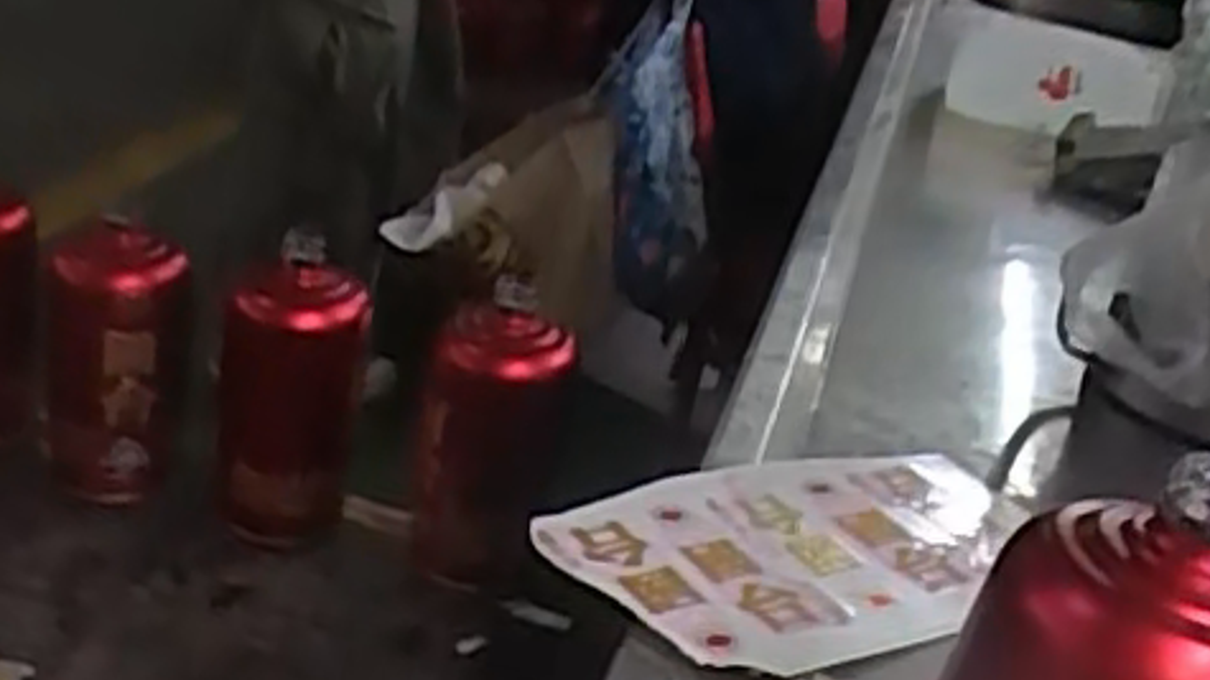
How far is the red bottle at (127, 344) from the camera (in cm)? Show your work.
Endpoints: (118, 220), (118, 505)
True span ≈ 17.3 cm
Span in the image = 505 − 220 = 285 px
Focal length ≈ 1500 px
Distance from the camera = focal length × true span ÷ span in the image = 1500 × 17.3 ÷ 285 = 91.1 cm
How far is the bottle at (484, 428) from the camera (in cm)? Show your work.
Endpoints: (518, 309), (449, 583)
True span ≈ 16.7 cm
Span in the image = √((518 − 449)² + (583 − 309)²) = 283 px
Distance from the camera = focal length × true span ÷ span in the image = 1500 × 16.7 ÷ 283 = 88.5 cm
